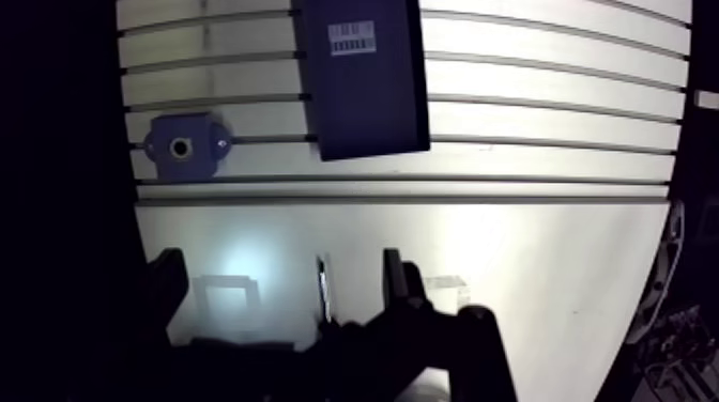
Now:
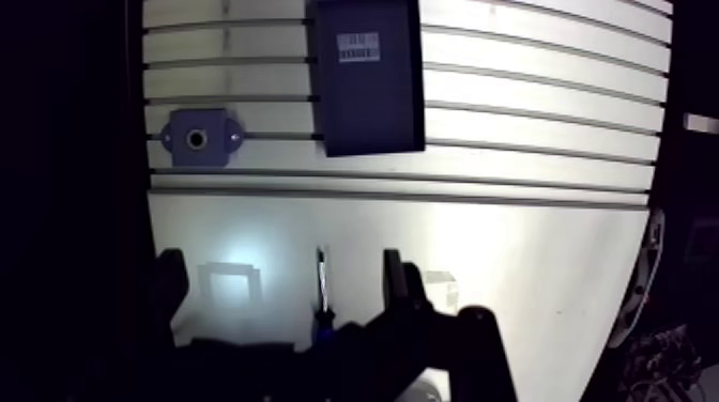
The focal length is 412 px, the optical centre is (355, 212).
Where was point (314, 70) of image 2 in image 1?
[303, 65]
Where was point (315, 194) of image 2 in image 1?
[311, 199]
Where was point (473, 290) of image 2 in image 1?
[484, 294]
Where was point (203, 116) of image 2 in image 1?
[187, 122]
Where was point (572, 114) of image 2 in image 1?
[588, 104]
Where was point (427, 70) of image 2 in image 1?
[429, 59]
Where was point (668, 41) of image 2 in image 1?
[688, 21]
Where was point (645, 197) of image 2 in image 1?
[665, 188]
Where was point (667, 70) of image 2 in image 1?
[687, 52]
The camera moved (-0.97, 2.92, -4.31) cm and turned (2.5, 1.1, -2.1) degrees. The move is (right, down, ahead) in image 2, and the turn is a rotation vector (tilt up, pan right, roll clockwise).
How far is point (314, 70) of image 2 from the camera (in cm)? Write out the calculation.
Same point in image 1: (303, 65)
Lens distortion: too large to triangulate
Depth by eye: about 49.6 cm
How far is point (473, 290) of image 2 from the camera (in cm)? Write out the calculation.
Same point in image 1: (484, 294)
Lens distortion: small
Without the rotation = (484, 294) rotated by (-2.5, -1.1, 2.1) degrees = (473, 317)
Parallax in y = 317 - 290 = 27 px
Pixels from centre = 317 - 212 = 105 px
Depth = (focal length * move down - pixels from centre * move ahead) / parallax = (412 * 2.92 - 105 * (-4.31)) / 27 = (1203.04 - (-452.55)) / 27 = 1655.59 / 27 = 61.3 cm
